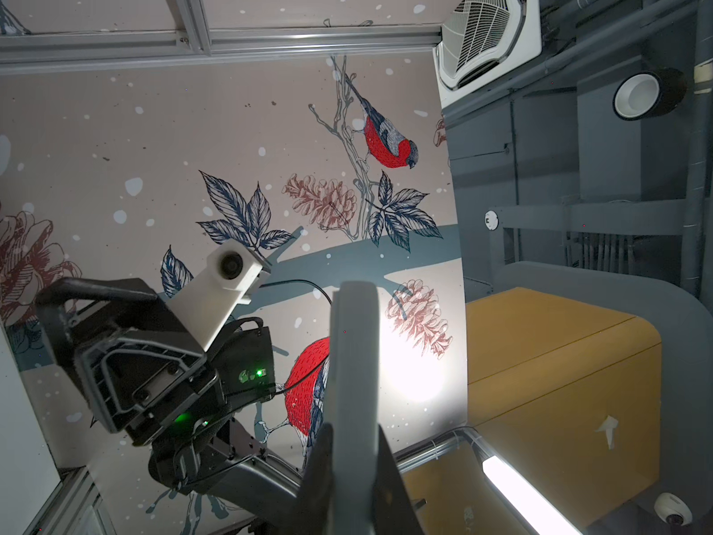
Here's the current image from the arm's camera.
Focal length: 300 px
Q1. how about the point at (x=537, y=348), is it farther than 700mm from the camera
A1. Yep.

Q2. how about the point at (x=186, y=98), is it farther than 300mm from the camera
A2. Yep.

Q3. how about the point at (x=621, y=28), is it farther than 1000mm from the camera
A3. Yep.

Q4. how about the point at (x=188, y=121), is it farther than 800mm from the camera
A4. Nope.

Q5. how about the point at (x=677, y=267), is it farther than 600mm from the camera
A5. Yep.

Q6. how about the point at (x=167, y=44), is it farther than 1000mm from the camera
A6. Nope.

